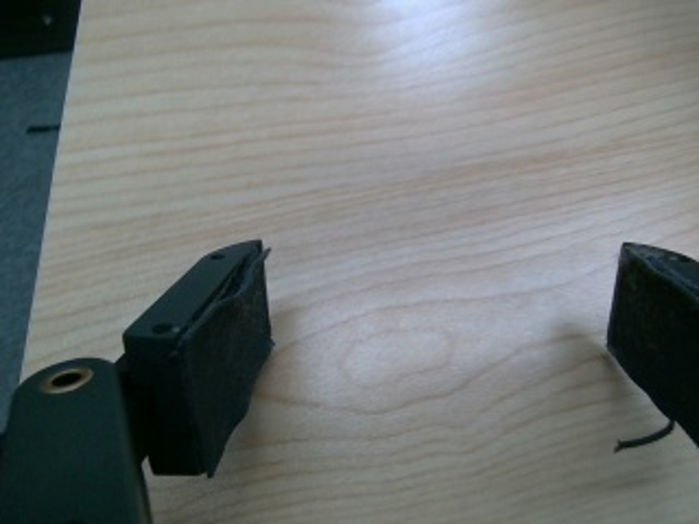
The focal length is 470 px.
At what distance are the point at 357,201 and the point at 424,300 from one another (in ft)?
0.11

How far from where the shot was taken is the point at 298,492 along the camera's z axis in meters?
0.10

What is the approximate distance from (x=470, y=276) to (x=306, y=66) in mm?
87

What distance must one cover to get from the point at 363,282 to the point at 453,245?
2.5cm

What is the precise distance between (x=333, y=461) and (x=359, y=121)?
0.09m

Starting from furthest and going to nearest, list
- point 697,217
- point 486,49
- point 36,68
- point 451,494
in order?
point 36,68 → point 486,49 → point 697,217 → point 451,494

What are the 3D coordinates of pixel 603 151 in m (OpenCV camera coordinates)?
(0.072, -0.031, 0.126)

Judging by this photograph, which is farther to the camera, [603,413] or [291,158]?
[291,158]

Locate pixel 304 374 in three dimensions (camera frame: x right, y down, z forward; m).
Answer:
(-0.010, 0.025, 0.107)

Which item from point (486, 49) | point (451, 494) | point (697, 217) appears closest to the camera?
point (451, 494)

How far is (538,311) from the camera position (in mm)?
108

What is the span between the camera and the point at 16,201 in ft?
2.48

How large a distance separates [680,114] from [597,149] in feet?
0.10

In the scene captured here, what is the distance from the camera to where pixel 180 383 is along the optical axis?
0.209 feet

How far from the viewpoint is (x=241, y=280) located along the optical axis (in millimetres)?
83

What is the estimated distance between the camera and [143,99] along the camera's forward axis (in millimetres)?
150

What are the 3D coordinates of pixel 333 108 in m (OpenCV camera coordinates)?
(-0.005, -0.046, 0.142)

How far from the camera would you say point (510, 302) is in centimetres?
11.0

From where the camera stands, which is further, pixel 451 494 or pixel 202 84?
pixel 202 84

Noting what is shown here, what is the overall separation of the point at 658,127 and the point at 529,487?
4.19 inches

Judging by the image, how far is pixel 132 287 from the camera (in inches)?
4.76

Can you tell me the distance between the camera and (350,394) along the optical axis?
104mm

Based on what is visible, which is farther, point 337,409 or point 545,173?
point 545,173
